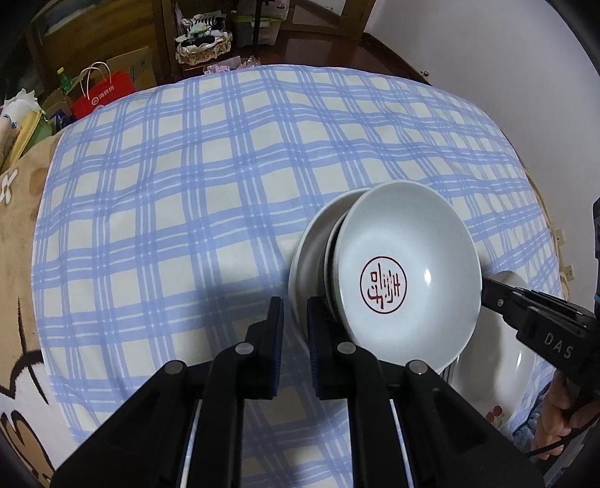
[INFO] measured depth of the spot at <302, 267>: 13.7 cm
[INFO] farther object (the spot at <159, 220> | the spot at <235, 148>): The spot at <235, 148>
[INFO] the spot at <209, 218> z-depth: 17.8 cm
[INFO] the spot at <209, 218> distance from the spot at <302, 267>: 9.2 cm
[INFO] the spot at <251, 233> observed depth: 17.7 cm
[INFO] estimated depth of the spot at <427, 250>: 15.4 cm
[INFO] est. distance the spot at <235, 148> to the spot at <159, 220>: 9.7 cm
